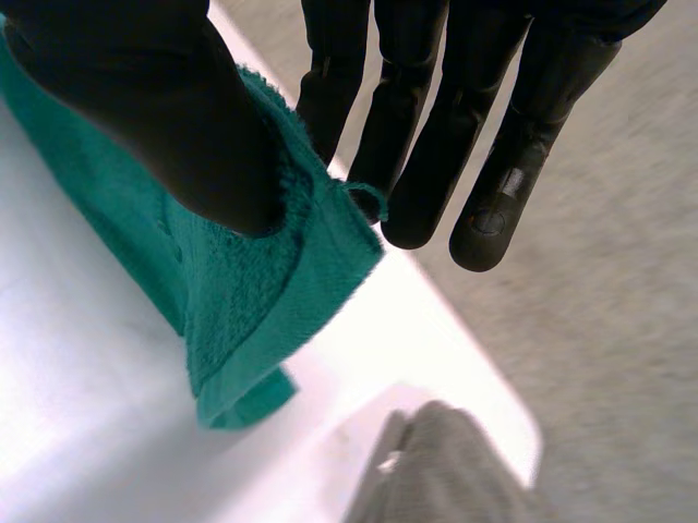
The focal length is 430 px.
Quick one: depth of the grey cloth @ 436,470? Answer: about 394 mm
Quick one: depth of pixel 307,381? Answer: about 437 mm
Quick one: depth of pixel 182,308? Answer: about 383 mm
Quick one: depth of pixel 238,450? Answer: about 349 mm
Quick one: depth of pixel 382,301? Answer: about 621 mm
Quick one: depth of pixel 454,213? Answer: about 715 mm
